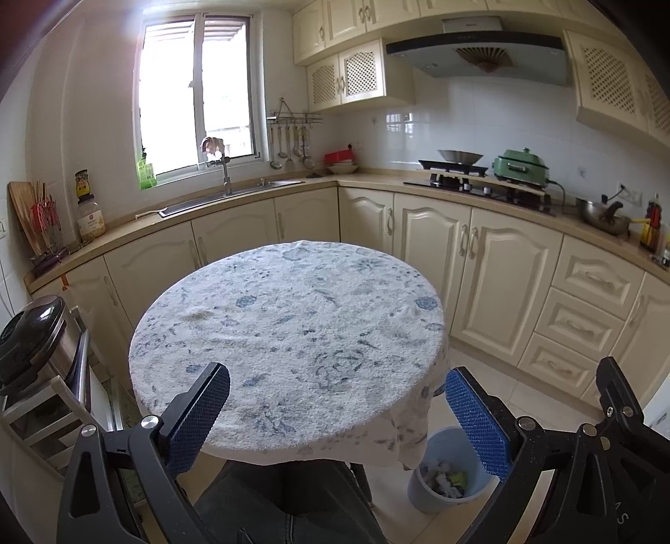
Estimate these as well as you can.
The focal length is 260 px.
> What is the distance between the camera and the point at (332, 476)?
39.0 cm.
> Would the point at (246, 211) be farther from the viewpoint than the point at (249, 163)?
No.
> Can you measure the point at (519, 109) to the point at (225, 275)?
165.9 cm.
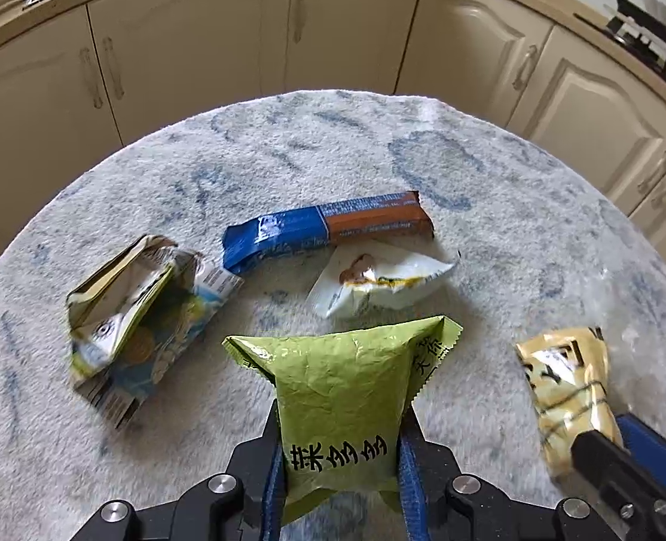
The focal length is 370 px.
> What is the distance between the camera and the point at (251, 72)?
77.2 cm.
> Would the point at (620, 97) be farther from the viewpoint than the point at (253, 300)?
Yes.
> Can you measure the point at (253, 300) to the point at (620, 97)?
90.4 cm.
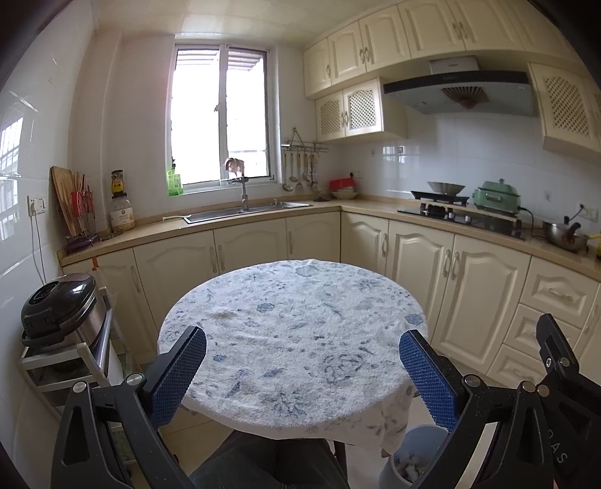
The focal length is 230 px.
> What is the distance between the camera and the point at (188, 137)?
144.1 cm.
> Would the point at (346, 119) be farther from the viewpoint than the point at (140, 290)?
Yes.
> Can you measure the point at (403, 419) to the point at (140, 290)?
119.2 cm.
